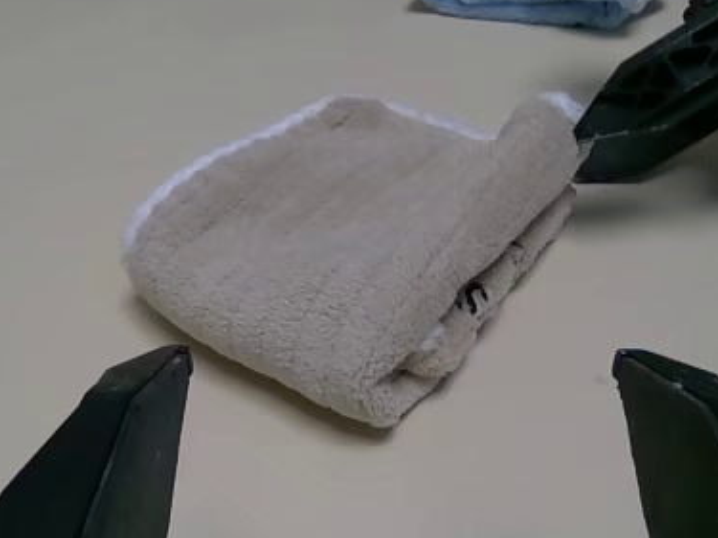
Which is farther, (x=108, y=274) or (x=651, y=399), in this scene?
(x=108, y=274)

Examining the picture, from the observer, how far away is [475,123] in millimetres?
416

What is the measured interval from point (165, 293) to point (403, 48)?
298mm

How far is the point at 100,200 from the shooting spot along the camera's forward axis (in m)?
0.370

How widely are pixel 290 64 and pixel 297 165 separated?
214 millimetres

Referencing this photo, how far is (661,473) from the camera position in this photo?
105 millimetres

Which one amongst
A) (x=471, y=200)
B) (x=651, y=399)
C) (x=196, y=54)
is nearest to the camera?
(x=651, y=399)

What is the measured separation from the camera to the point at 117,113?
1.464 feet

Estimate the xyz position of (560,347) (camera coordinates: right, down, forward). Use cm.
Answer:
(7.2, 2.9, 27.5)

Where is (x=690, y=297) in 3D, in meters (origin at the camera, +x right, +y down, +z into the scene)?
(0.127, 0.011, 0.293)

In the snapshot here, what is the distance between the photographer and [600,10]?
1.706ft

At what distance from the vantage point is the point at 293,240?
27.1 cm

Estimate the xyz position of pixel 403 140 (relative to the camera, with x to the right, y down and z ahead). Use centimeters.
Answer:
(1.8, -5.4, 32.4)

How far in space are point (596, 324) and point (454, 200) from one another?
71mm

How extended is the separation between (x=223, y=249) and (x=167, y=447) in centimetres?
16.9

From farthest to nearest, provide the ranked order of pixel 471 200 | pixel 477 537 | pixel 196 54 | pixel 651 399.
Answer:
pixel 196 54
pixel 471 200
pixel 477 537
pixel 651 399

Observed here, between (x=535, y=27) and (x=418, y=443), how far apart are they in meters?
0.375

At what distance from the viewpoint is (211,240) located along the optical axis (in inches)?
10.77

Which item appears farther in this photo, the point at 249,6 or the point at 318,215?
the point at 249,6

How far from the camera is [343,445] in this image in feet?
0.795

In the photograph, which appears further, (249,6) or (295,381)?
(249,6)

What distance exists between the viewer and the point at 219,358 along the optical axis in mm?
275

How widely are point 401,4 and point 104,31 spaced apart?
222 millimetres
